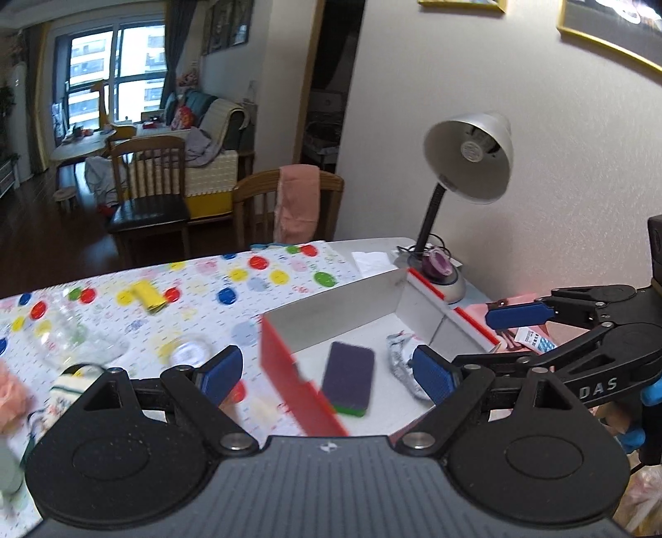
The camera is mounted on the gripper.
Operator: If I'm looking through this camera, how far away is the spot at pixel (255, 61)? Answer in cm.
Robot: Around 168 cm
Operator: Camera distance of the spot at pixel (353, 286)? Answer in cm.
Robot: Around 46 cm
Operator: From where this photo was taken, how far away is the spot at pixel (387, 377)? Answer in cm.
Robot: Around 45 cm
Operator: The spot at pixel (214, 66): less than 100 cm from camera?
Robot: Nope
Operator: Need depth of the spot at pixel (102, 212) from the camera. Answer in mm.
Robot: Around 2006 mm
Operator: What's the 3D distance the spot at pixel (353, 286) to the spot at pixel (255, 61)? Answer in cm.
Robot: Around 196 cm
